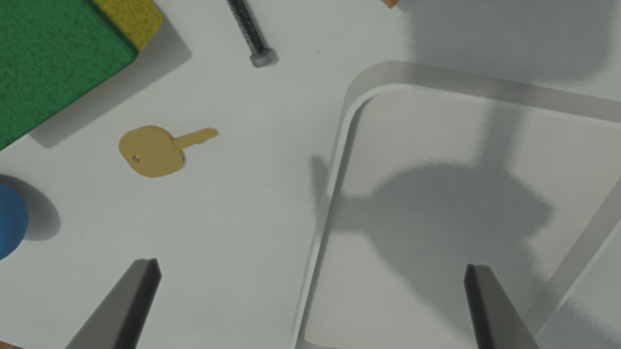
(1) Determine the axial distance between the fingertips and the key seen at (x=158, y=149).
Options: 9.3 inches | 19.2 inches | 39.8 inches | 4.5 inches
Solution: 4.5 inches
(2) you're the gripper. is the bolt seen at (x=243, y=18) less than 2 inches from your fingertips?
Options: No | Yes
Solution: No
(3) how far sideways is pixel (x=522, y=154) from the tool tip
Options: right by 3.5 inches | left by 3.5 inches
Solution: right by 3.5 inches
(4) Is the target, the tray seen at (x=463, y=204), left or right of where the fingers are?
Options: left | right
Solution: right
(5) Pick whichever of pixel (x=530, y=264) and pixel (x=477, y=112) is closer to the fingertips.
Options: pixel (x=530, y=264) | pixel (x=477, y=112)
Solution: pixel (x=477, y=112)
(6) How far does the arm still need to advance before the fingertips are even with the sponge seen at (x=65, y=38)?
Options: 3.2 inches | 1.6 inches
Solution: 3.2 inches
